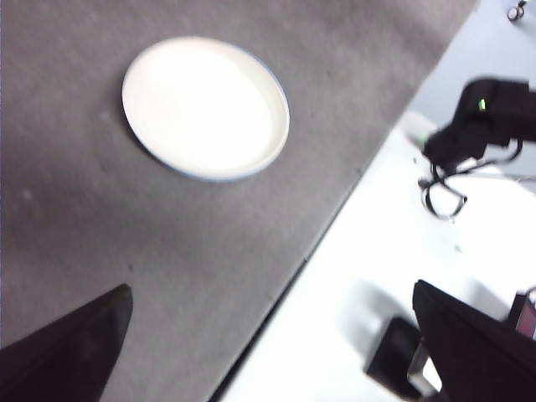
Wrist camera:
With depth held fixed, what translation aligns the gripper with the white plate near <206, 105>, in cm? Return JSON. Count left and up as positive.
Answer: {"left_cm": 9.0, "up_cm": 1.4}
How far does the arm still need to advance before the fingertips are even with the white plate near <206, 105>, in cm? Return JSON.
Answer: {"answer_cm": 40.5}
